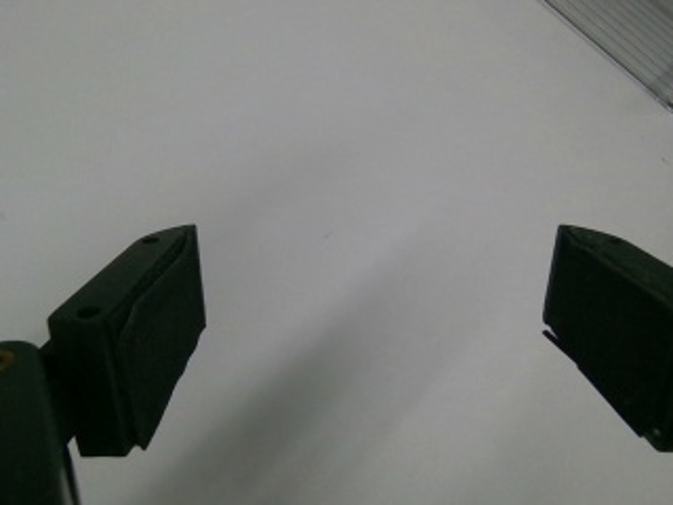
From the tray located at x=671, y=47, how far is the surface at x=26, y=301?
around 391mm

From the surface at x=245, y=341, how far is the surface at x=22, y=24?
around 161mm

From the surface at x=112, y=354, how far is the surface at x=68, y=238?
around 106mm

